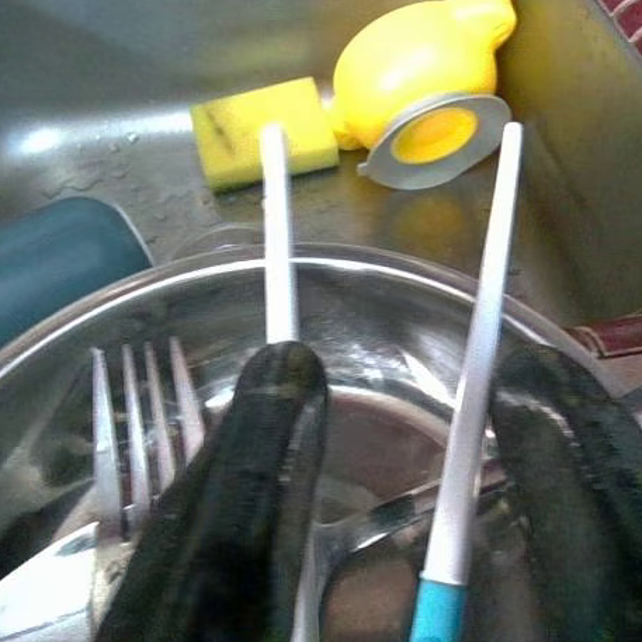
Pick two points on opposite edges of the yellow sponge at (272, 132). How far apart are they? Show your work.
Actual size ≈ 9.1 cm
Opposite edges: (198, 152), (327, 119)
Size in the image = √((327 - 198)² + (152 - 119)²) = 133 px
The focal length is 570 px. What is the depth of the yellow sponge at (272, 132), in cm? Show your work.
Distance from the camera = focal length · actual size / size in the image = 570 · 9.1 / 133 = 39.0 cm
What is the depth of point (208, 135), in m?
0.386
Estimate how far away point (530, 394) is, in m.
0.082
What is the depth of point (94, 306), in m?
0.136
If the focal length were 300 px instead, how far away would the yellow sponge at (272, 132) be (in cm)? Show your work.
Distance from the camera = focal length · actual size / size in the image = 300 · 9.1 / 133 = 20.5 cm
